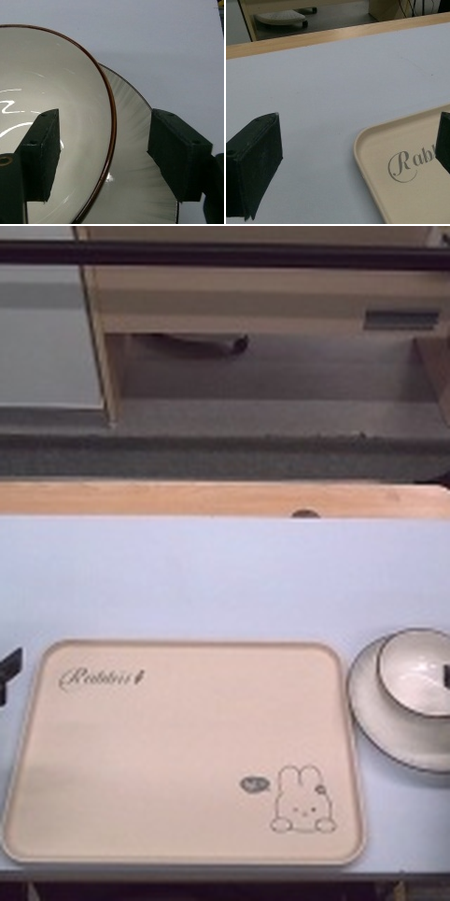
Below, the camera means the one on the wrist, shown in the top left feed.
- depth at the spot at (100, 21) (millimetres): 207
- the spot at (72, 186) distance from the spot at (69, 189) (millimetres): 3
- true distance the spot at (109, 19) to the spot at (188, 182) (millimetres): 182
- lens-to-spot at (109, 19) distance (millimetres): 209
- direct distance the spot at (100, 21)–the spot at (136, 114) (millimetres): 121
- sensor-to-spot at (136, 114) distance (millimetres): 135
- farther of the spot at (69, 189) and the spot at (174, 65): spot at (174, 65)
